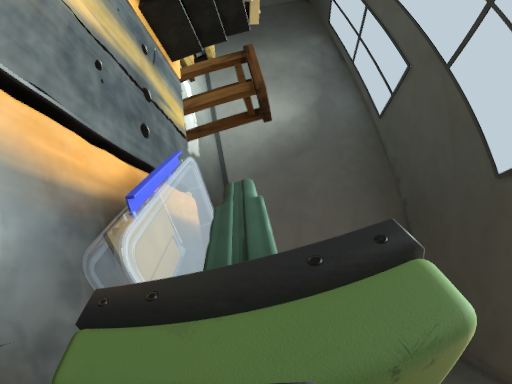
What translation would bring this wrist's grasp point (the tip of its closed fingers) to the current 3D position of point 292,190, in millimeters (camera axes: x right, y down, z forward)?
(643, -29, 4150)

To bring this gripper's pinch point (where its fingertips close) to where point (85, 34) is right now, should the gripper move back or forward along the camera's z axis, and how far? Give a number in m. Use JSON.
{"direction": "forward", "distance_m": 0.049}

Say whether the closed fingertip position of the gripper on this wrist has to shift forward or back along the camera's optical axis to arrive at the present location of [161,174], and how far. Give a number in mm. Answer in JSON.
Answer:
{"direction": "forward", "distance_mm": 85}

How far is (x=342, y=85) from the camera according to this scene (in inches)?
182.77

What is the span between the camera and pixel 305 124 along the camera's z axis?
456.5 cm

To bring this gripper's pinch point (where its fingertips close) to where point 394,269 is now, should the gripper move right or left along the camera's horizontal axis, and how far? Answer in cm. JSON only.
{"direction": "right", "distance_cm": 4.5}

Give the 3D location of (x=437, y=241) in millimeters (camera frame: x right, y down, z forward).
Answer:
(2693, 735, 3013)

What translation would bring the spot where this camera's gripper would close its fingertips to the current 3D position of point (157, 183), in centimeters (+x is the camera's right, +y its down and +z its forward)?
(-9.6, -1.2, 7.1)

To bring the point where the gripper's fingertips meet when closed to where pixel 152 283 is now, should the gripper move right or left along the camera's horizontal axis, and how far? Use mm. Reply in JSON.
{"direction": "left", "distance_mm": 24}

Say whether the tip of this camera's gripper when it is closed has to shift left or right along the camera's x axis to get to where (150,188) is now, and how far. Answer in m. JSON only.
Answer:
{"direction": "left", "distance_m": 0.096}

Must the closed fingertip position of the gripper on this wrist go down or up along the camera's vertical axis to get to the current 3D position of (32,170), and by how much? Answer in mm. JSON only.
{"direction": "up", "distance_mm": 21}

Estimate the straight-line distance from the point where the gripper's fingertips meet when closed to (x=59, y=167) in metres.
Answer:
0.177

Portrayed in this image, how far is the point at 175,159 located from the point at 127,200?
0.140 m

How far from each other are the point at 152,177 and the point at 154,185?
0.021 meters

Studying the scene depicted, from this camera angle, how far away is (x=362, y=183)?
13.712ft

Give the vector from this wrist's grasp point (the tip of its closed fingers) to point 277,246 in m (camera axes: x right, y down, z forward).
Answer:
(0.373, 0.916, 3.982)

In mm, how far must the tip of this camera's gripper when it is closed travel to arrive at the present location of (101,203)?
172

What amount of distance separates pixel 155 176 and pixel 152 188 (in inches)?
0.59

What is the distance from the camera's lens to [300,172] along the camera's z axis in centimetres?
438.3

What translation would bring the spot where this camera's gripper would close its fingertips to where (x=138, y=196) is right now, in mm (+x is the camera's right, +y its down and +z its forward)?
(-96, 1, 25)
